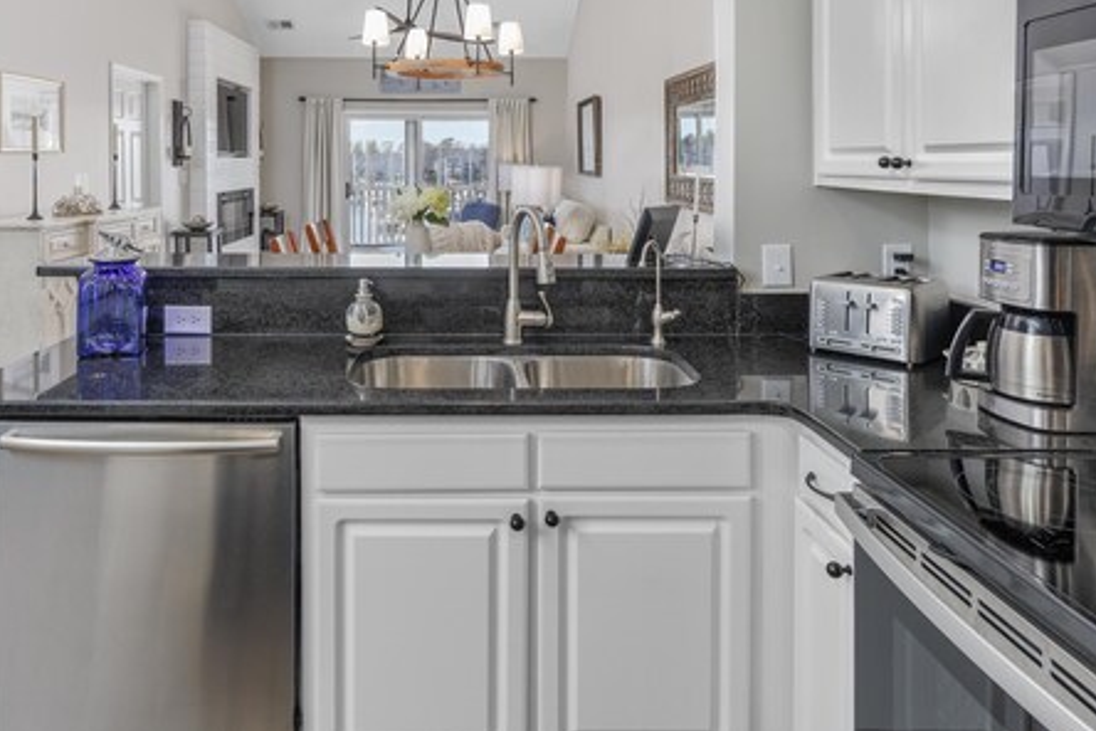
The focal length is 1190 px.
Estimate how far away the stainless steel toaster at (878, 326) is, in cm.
260.0
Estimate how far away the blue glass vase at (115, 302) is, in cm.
270.9
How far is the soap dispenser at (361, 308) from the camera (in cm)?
277.8
